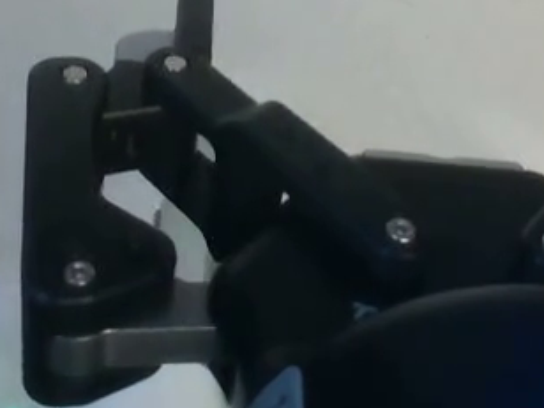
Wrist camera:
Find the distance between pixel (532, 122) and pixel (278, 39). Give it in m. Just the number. 0.154
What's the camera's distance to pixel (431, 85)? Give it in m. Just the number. 0.602
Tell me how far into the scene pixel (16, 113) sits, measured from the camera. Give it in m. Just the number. 0.613
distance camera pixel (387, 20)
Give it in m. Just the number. 0.581
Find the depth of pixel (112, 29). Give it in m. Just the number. 0.584
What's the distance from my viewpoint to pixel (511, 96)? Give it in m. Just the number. 0.606
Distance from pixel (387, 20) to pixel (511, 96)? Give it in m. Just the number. 0.086
